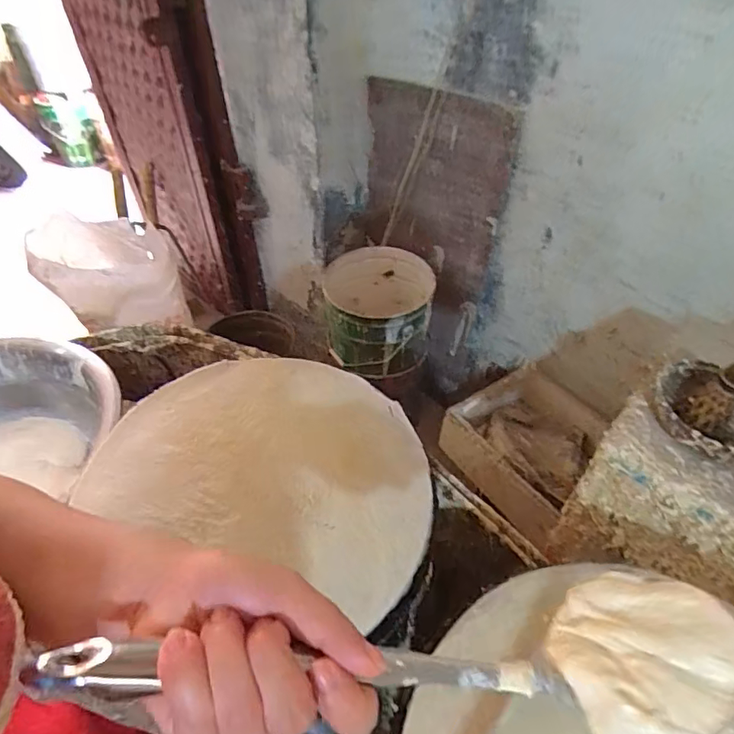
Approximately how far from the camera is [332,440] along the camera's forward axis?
1.897 ft

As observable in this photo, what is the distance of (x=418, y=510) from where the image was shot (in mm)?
517

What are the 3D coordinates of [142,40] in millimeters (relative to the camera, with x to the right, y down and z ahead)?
(-609, -884, 1353)

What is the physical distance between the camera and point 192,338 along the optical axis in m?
0.97

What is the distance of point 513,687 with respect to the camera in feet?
0.82

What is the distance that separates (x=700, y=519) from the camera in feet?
1.84

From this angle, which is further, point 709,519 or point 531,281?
point 531,281

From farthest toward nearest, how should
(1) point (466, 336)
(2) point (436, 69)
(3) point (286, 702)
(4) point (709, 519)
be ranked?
(1) point (466, 336), (2) point (436, 69), (4) point (709, 519), (3) point (286, 702)

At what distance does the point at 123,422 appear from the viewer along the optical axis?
0.62m

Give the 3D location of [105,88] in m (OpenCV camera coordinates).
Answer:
(-0.952, -1.015, 1.817)

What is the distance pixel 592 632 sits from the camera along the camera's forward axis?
0.29 meters

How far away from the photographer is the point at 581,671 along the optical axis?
0.881 feet

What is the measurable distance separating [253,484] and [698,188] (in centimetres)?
101.6

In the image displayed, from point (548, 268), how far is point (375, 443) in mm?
962

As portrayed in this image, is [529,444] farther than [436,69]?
Yes

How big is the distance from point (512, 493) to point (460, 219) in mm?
749

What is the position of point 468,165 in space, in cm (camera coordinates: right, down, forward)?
(26.2, -52.1, 129.2)

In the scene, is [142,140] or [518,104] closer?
[518,104]

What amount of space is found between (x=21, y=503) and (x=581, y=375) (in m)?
1.42

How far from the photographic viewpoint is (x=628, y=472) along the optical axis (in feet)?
1.97

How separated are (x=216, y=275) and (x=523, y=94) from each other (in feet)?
4.06

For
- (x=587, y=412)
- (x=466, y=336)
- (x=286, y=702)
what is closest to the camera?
(x=286, y=702)

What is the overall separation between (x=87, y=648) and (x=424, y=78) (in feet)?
4.62
